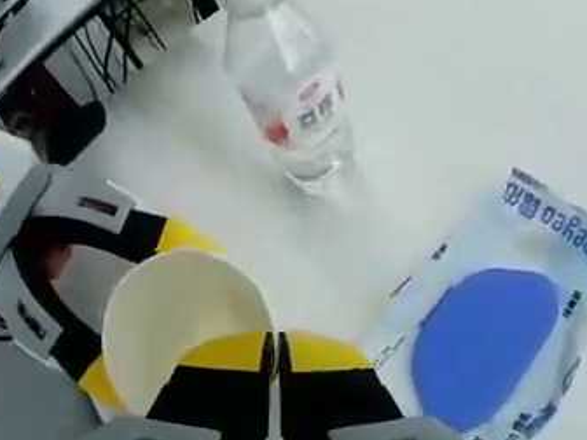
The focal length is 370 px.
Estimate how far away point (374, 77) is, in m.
0.324
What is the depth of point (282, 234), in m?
0.265
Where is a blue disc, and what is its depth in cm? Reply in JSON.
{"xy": [502, 322], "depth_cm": 17.1}
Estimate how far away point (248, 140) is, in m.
0.329
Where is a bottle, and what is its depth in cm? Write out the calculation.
Location: (290, 103)
Opposite edges: (238, 92), (327, 42)
Apparent span = √((327 - 238)² + (92 - 42)²) = 102 px
True span ≈ 5.5 cm
Depth = focal length · true span / apparent span = 370 · 5.5 / 102 = 20.0 cm
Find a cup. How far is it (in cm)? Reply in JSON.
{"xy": [172, 315], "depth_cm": 13.8}
